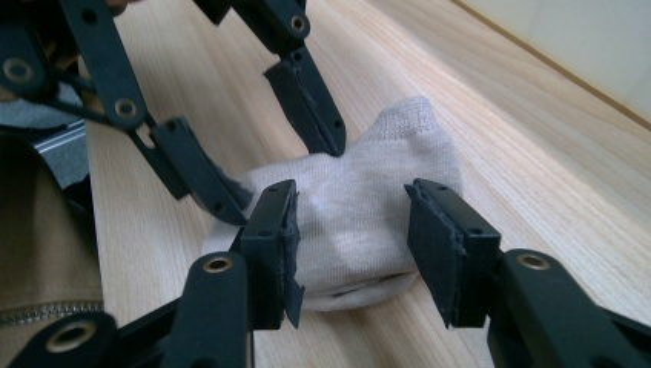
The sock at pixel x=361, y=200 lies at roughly 9.4 centimeters from the camera.
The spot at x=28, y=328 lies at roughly 13.5 centimeters from the camera.
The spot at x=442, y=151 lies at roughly 9.0 centimeters from the camera.
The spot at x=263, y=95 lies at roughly 18.8 centimeters from the camera.
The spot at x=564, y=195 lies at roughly 13.1 centimeters from the camera.
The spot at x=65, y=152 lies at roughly 110.2 centimeters from the camera.
